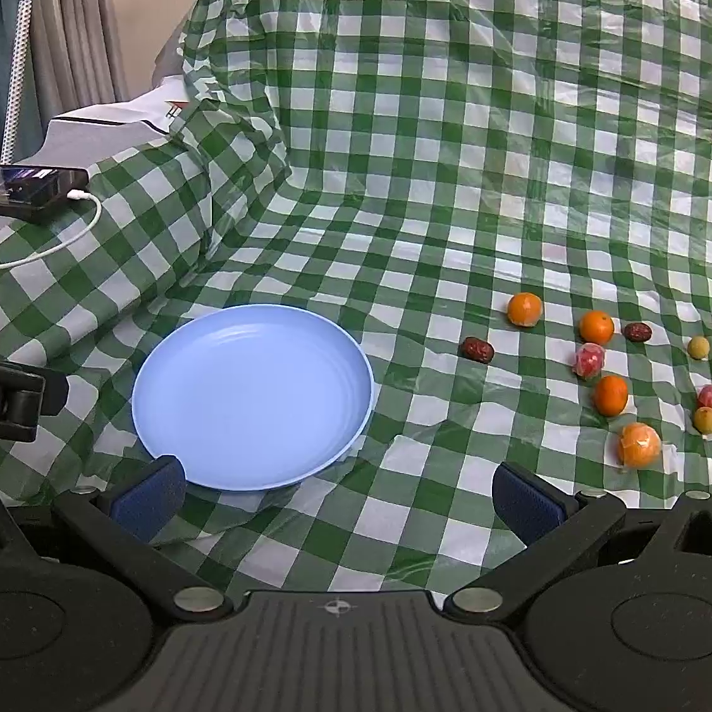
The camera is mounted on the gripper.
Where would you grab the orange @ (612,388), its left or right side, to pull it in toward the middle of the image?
left
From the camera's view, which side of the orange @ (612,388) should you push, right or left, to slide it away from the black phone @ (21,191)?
left
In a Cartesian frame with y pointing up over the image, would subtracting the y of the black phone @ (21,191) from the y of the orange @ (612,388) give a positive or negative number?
negative
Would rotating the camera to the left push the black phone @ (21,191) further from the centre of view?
no
